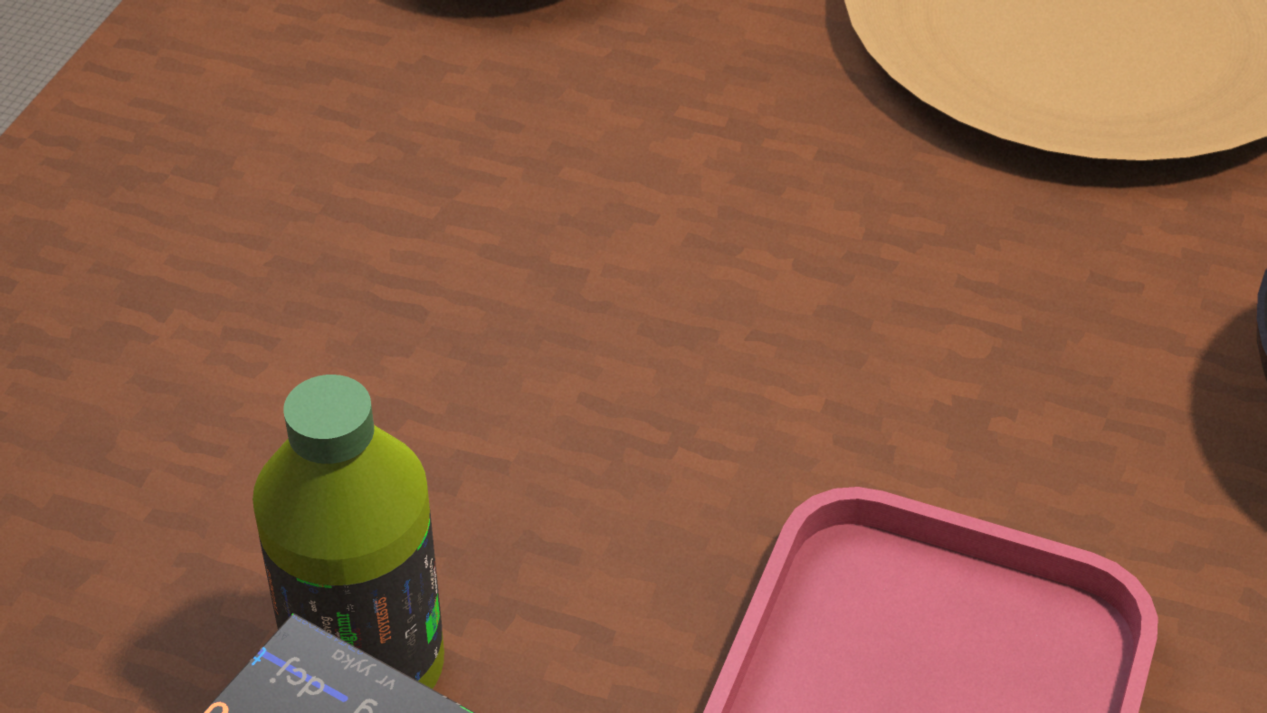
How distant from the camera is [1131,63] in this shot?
1059 millimetres

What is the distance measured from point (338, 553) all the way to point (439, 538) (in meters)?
0.141

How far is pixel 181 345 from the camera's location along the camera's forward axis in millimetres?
916

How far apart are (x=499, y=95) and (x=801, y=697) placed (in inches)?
15.69

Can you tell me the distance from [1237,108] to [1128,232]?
106 mm

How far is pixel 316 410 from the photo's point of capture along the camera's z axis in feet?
2.257

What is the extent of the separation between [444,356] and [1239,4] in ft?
1.615

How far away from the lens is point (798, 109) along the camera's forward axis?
103.7 centimetres

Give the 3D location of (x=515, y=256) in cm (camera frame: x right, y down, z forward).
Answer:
(-5.7, -4.8, 95.9)

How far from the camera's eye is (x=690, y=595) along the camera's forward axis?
0.820 metres

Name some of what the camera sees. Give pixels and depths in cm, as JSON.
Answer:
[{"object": "bottle", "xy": [351, 529], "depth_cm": 69.9}]

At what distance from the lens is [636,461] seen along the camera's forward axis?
87.0 cm

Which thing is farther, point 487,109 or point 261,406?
point 487,109

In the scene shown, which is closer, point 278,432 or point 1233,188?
point 278,432

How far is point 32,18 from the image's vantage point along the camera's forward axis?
2298mm

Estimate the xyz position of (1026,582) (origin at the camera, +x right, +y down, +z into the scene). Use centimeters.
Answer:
(16.2, 9.3, 82.3)

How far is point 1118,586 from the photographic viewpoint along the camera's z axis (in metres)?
0.805

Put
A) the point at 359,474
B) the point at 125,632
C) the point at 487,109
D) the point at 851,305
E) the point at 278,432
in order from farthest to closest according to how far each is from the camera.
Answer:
1. the point at 487,109
2. the point at 851,305
3. the point at 278,432
4. the point at 125,632
5. the point at 359,474
